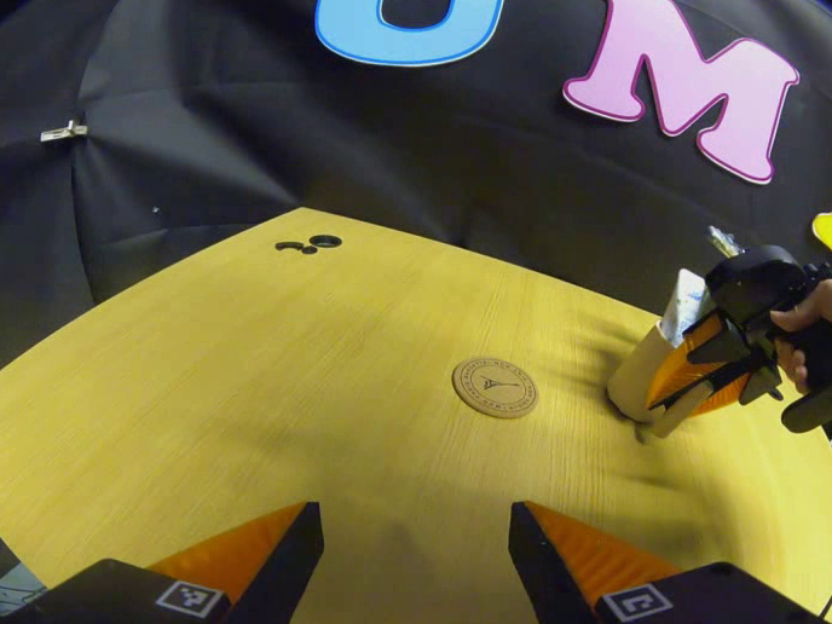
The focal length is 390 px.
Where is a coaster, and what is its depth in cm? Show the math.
Pixel: (496, 387)
Opposite edges: (452, 373), (537, 401)
Size in the image = √((537 - 452)² + (401 - 373)²) = 89 px
Real size ≈ 9.1 cm
Depth = focal length × real size / size in the image = 390 × 9.1 / 89 = 39.9 cm
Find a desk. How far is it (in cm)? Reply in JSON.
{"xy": [327, 405], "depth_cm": 31.5}
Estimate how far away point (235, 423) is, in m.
0.28
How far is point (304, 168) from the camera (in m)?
0.62
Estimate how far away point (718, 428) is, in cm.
36.8
